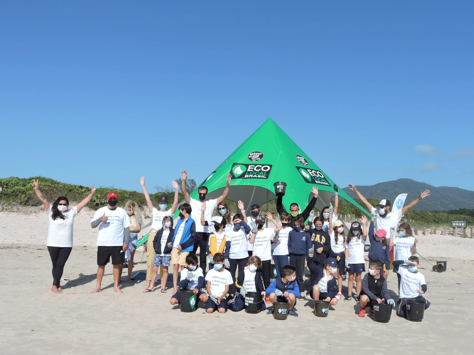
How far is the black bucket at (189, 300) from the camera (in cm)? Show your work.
Opposite edges: (188, 289), (188, 312)
Physical span ≈ 33.1 cm
Span in pixels = 312 - 289 = 23 px
Focal length ≈ 380 px
Depth = focal length · physical span / span in pixels = 380 · 33.1 / 23 = 546.9 cm
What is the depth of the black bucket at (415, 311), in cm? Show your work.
Opposite edges: (415, 299), (415, 321)
Physical span ≈ 31.6 cm
Span in pixels = 321 - 299 = 22 px
Depth = focal length · physical span / span in pixels = 380 · 31.6 / 22 = 545.8 cm
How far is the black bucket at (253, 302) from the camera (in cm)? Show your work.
Opposite edges: (253, 292), (253, 313)
Physical span ≈ 31.0 cm
Span in pixels = 313 - 292 = 21 px
Depth = focal length · physical span / span in pixels = 380 · 31.0 / 21 = 561.0 cm
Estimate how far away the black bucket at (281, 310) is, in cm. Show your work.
Opposite edges: (280, 301), (280, 319)
Physical span ≈ 24.4 cm
Span in pixels = 319 - 301 = 18 px
Depth = focal length · physical span / span in pixels = 380 · 24.4 / 18 = 515.1 cm
